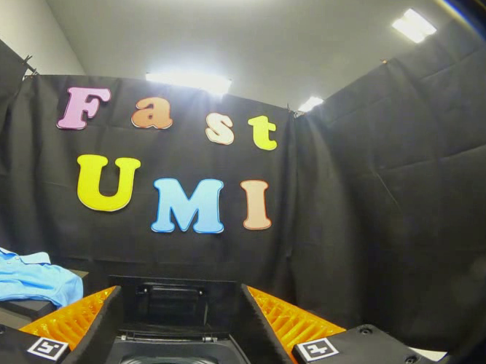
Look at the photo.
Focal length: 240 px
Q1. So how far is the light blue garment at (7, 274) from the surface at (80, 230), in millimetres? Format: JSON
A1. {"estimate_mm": 730}

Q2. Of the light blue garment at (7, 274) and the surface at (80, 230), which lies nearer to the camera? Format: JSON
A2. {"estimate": "light blue garment at (7, 274)"}

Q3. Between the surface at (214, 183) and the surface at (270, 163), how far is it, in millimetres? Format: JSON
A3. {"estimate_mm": 368}

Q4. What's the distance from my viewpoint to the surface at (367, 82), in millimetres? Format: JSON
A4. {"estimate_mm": 959}

